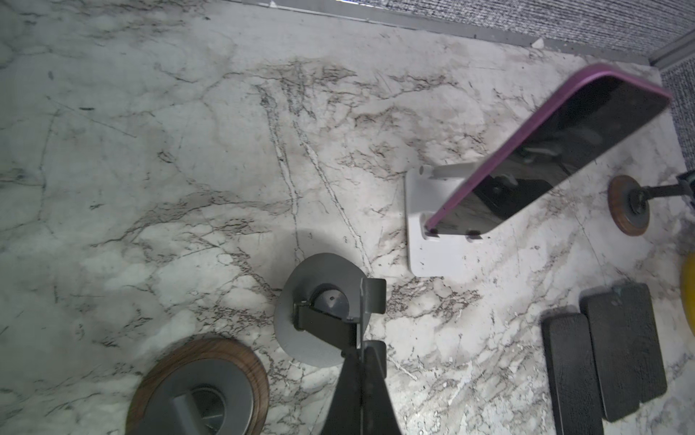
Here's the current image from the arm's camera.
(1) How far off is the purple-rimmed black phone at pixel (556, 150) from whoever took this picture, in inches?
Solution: 6 in
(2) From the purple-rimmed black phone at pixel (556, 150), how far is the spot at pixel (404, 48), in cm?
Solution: 23 cm
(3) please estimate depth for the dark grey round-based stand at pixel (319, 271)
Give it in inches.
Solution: 8 in
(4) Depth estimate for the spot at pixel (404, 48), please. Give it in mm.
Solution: 299 mm
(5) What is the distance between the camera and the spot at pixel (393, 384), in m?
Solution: 0.07 m
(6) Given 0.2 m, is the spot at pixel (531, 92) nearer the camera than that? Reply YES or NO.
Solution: NO
